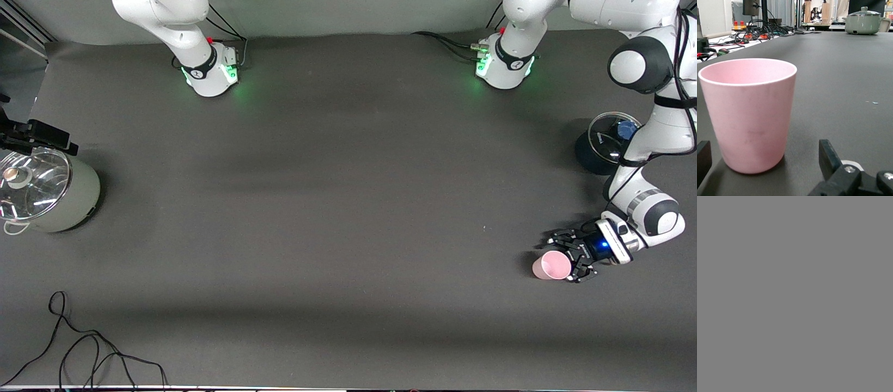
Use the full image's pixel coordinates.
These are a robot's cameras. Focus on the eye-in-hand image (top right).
Where is the cup at pixel <749, 109> left-right relative to the gripper fingers, and how far? Give it in cm.
left 0.8 centimeters
